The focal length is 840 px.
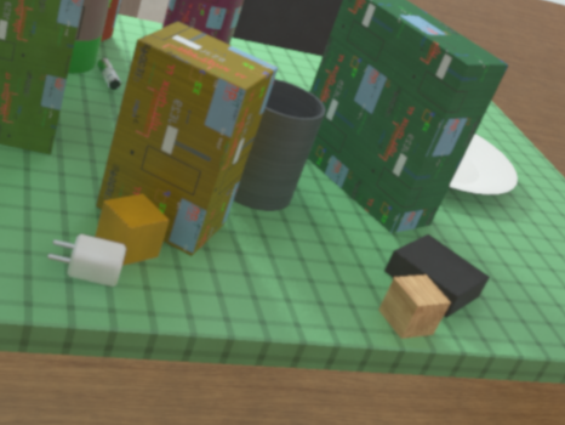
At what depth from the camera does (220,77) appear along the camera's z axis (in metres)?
0.64

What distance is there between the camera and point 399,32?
32.22 inches

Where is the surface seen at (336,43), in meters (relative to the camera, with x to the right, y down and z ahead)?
(0.057, -0.178, 0.884)

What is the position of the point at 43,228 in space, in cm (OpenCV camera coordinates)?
(-19.4, 1.3, 68.2)

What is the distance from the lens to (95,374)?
5.567ft

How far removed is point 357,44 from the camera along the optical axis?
2.828 feet

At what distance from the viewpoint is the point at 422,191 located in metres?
0.84

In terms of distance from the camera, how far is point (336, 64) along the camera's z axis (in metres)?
0.89

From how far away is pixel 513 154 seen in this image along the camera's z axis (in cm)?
114.5

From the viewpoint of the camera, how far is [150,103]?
0.67m

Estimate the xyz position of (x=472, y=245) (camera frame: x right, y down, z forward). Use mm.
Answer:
(200, 35, 891)

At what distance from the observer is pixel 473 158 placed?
1074 millimetres
